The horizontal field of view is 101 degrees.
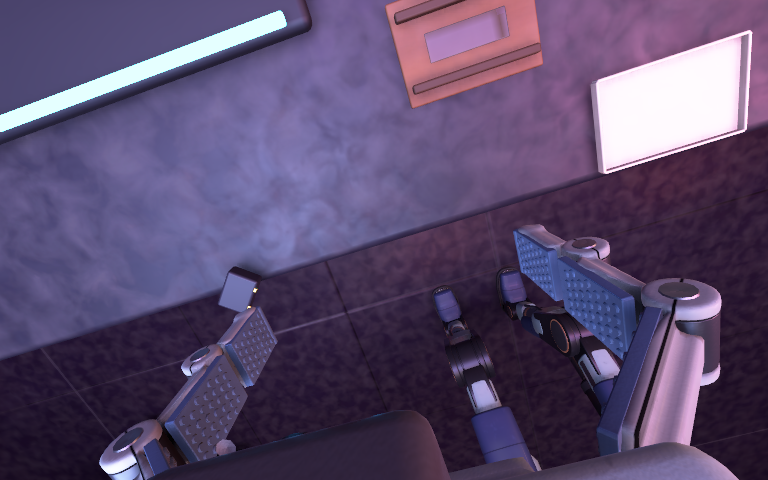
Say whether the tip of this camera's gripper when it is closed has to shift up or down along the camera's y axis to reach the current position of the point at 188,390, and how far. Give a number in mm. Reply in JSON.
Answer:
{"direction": "down", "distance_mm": 30}

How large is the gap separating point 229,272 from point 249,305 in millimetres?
44

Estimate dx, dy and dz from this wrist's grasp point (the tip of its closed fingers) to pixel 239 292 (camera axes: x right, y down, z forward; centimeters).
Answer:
(-16.2, 3.2, 18.0)

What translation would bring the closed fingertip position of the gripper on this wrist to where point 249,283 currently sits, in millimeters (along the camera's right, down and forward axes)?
(-150, 22, 177)

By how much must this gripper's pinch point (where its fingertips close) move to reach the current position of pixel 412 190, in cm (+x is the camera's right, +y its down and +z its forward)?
(2.8, -7.9, 17.1)

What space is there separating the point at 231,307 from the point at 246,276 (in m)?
0.042

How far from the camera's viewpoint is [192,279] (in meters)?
0.370

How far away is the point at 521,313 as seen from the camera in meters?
1.049

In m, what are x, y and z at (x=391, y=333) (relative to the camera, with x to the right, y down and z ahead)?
(0.030, 0.374, 1.268)

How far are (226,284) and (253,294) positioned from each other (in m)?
0.030

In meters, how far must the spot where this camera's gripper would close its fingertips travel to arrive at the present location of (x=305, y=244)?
0.210

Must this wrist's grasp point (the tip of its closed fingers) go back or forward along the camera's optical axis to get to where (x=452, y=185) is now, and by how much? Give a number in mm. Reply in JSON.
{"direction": "forward", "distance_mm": 170}

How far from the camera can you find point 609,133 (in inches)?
12.75

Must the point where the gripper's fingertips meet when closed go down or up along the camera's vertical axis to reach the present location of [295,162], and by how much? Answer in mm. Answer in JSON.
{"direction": "up", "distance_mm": 106}

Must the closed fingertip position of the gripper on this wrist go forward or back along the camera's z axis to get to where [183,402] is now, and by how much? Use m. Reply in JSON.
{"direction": "back", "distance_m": 0.059}

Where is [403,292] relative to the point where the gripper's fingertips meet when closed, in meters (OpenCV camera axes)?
(0.072, 0.174, 1.040)

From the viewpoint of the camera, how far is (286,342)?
50.07 inches

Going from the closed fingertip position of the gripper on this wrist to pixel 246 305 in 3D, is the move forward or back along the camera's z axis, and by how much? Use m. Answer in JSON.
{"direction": "forward", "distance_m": 0.186}

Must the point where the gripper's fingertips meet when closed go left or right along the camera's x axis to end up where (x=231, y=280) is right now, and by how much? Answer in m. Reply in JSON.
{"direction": "left", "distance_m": 0.169}

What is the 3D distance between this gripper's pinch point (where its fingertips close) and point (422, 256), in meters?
1.004
